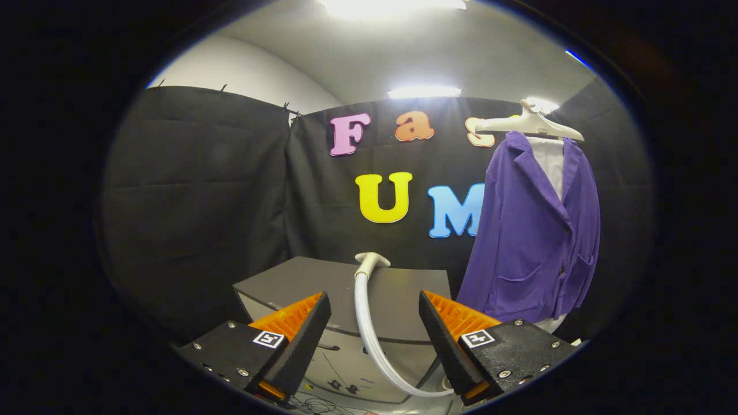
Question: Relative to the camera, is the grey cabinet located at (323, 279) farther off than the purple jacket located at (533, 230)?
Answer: yes

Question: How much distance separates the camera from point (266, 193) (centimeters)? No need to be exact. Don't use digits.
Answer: ninety centimetres

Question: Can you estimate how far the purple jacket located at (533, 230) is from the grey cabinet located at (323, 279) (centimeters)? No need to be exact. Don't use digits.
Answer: fifty-five centimetres

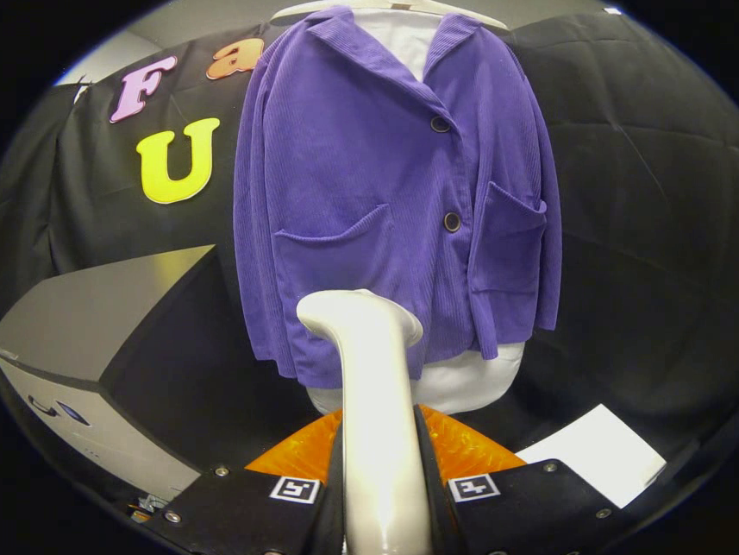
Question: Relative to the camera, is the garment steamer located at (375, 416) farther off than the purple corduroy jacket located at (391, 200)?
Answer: no

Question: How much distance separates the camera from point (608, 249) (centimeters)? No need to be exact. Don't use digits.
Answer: fifty-four centimetres

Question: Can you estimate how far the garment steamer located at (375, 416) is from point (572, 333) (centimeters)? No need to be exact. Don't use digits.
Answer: eighty-five centimetres

